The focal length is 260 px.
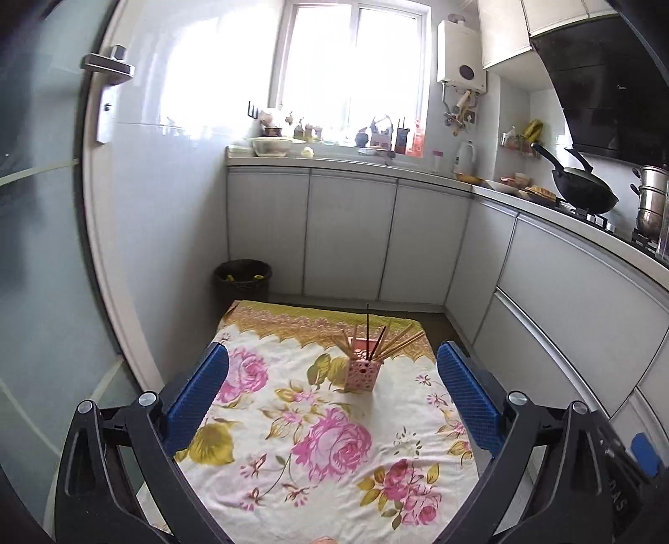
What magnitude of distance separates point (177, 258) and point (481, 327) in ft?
4.131

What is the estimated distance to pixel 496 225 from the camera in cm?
94.4

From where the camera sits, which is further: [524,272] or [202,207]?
[202,207]

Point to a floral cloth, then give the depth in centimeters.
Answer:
(318,440), 42.7 centimeters

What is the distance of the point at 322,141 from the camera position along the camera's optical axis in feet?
5.203

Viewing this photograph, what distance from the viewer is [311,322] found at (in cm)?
76.4

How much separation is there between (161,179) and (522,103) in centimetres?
200.5

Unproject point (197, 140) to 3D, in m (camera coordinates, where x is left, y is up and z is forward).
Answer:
(0.505, 0.489, 0.756)

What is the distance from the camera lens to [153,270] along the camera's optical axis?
621mm

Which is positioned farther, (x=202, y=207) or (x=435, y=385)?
(x=202, y=207)

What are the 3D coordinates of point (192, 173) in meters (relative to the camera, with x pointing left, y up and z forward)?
(0.513, 0.361, 0.783)

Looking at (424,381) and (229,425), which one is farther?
(424,381)

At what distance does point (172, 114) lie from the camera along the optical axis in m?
0.554

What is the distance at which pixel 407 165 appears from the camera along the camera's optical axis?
5.133 feet

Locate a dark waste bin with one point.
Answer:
(243,278)

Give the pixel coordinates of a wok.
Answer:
[583, 188]

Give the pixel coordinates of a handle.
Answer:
[110, 69]

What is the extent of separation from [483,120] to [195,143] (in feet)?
5.677

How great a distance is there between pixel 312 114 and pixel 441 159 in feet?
3.121

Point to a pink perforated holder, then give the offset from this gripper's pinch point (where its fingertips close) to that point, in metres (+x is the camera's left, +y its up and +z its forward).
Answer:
[362, 375], offset (-0.061, -0.188, 0.404)

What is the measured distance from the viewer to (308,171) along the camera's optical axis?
1105 millimetres

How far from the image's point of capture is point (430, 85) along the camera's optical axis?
4.403 ft
